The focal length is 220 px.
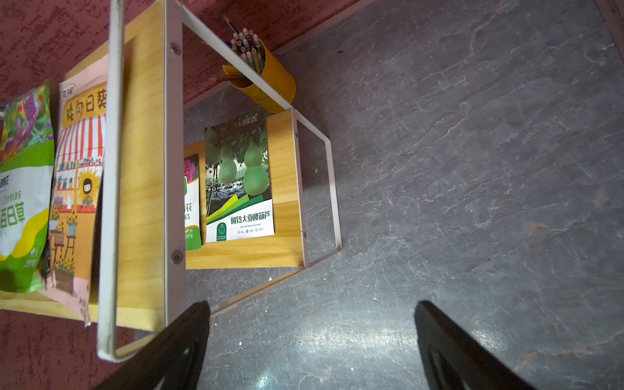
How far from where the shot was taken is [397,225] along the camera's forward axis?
381mm

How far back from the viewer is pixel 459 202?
0.348 metres

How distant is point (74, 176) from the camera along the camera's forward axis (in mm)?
169

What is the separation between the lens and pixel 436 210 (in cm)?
35.9

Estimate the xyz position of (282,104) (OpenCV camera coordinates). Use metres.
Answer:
(-0.035, -0.108, 0.294)

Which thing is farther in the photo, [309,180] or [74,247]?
[309,180]

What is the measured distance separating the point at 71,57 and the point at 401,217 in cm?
74.9

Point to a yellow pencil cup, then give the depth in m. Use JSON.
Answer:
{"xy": [281, 77], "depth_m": 0.442}

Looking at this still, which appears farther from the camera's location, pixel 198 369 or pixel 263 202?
pixel 263 202

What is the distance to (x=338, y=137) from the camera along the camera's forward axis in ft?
1.450

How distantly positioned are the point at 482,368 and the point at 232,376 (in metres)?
0.599

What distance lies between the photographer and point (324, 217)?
1.442 feet

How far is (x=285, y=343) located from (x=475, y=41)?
0.618 m

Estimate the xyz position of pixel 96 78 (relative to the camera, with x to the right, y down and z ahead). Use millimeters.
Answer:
(-165, -81, 170)

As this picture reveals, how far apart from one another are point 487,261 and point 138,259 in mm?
423

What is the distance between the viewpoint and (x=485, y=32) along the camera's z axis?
13.92 inches

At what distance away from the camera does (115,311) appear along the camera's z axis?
0.326ft

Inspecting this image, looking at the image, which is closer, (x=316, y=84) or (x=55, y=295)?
(x=55, y=295)
